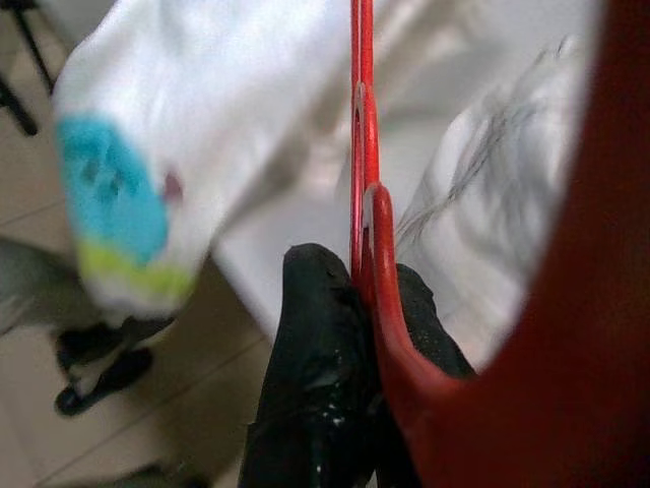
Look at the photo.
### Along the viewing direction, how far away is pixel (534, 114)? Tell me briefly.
8.3 inches or so.

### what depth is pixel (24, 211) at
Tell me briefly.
37.1 inches, roughly.

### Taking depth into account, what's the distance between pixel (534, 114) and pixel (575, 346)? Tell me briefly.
Around 7.5 inches, point to point.

